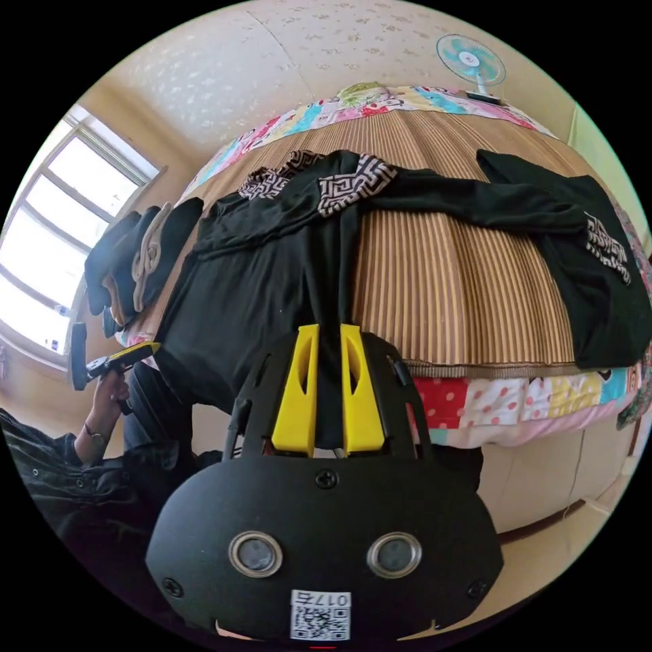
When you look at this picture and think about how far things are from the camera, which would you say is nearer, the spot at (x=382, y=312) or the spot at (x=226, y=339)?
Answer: spot at (x=382, y=312)
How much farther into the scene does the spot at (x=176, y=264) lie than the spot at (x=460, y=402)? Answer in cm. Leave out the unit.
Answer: 27.3
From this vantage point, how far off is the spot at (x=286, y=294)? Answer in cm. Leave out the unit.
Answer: 22.0
